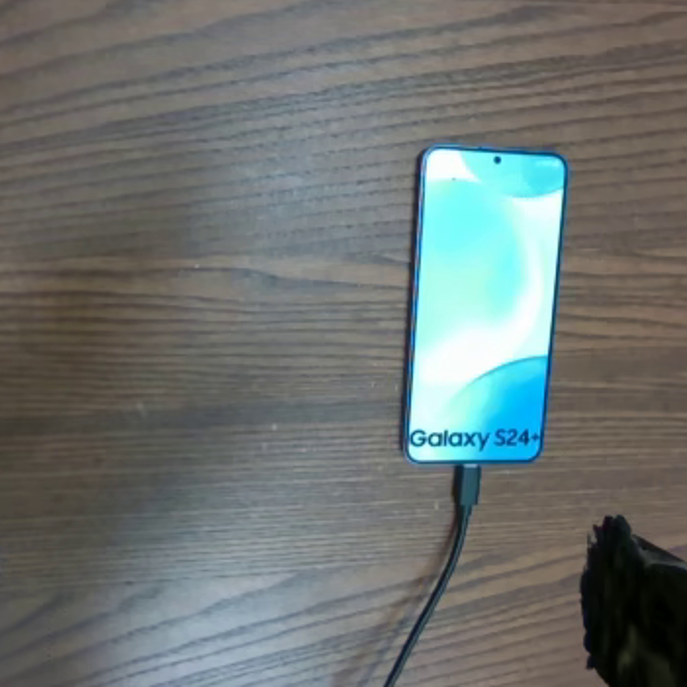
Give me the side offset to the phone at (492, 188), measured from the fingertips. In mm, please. Right by 96 mm
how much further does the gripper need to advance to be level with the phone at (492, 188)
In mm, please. 238 mm
